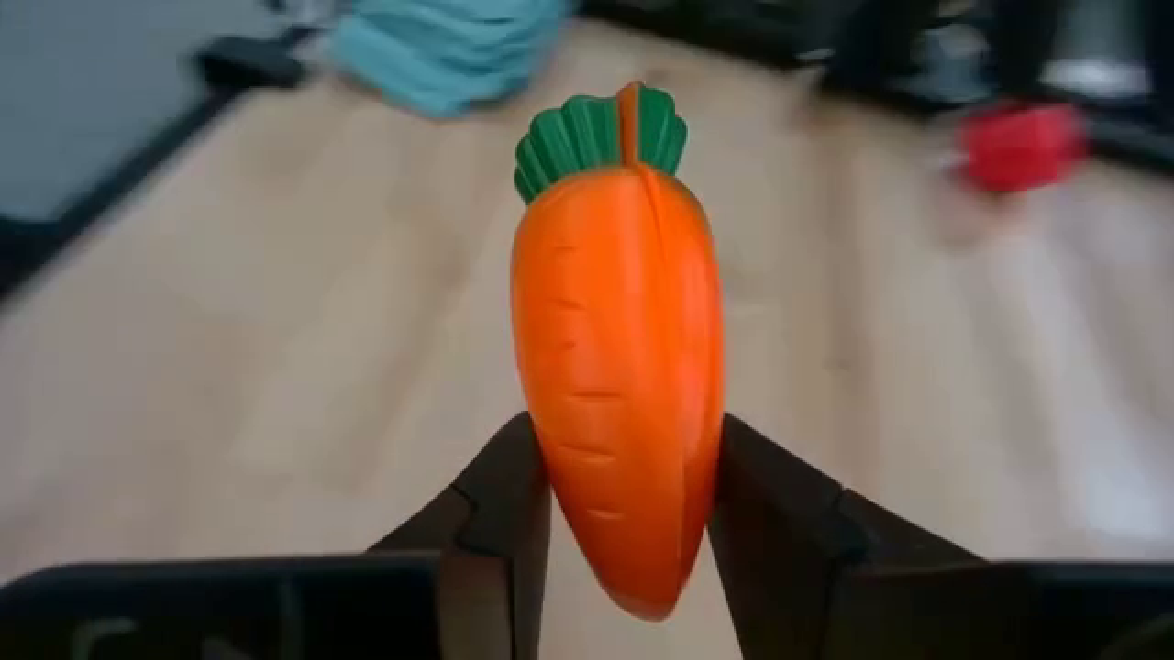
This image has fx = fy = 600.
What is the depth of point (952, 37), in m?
0.430
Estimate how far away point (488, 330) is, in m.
0.247
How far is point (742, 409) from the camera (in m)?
0.244
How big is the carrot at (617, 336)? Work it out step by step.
Real size ≈ 8.7 cm
Opposite edges: (602, 99), (636, 615)
Size in pixels = √((636 − 602)² + (615 − 99)²) = 517 px
